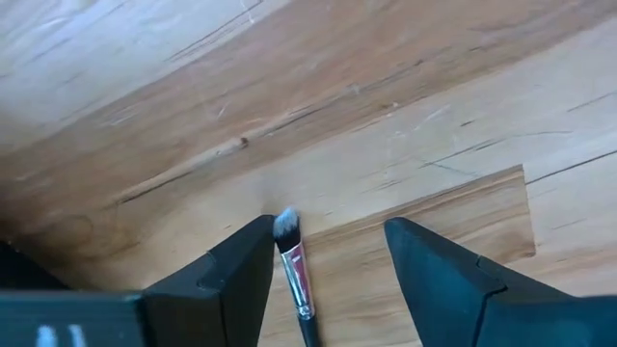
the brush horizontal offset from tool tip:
18 millimeters to the left
